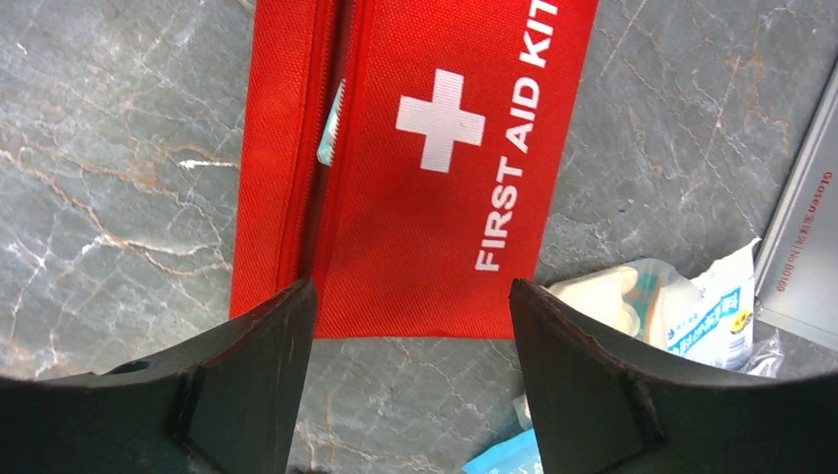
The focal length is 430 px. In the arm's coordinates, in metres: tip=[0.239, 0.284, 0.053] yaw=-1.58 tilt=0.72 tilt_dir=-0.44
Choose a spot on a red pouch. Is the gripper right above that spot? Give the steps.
Red pouch: pixel (408, 226)
Where the gripper would land: (393, 267)
Offset right in the image ≈ 0.006 m
Offset up in the image ≈ 0.017 m
Image right, in the arm's axes = (cos(yaw), sin(yaw)) = (cos(-1.58), sin(-1.58)) = (-0.009, -1.000)
Image up, in the arm's axes = (-sin(yaw), cos(yaw)) = (1.000, -0.009)
Move = offset right * image right + offset up * image up = 0.006 * (-0.009, -1.000) + 0.017 * (1.000, -0.009) = (0.017, -0.006) m
Target = tip + move = (0.239, 0.284) + (0.017, -0.006) = (0.256, 0.278) m
Distance to move = sqrt(0.017^2 + (-0.006)^2) = 0.018 m
Lined up (within 0.02 m)? 0.018 < 0.02, so yes
